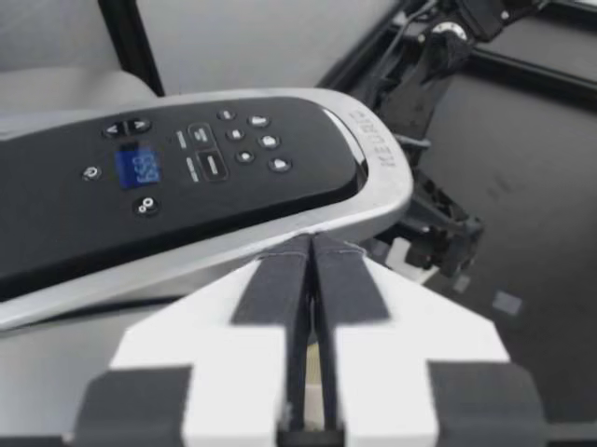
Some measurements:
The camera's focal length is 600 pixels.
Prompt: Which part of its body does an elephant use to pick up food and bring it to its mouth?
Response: An elephant uses its trunk to pick up food.

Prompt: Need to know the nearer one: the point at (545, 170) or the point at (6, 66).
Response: point at (6, 66)

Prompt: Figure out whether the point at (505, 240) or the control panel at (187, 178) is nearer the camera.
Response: control panel at (187, 178)

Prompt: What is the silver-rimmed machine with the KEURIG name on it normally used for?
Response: It is normally used for brewing coffee.

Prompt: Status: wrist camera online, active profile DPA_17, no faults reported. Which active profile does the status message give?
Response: DPA_17

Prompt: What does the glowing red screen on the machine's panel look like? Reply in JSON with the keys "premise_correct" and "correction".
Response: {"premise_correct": false, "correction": "The glowing screen is blue, not red."}

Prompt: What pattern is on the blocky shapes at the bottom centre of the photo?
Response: Black and white checks

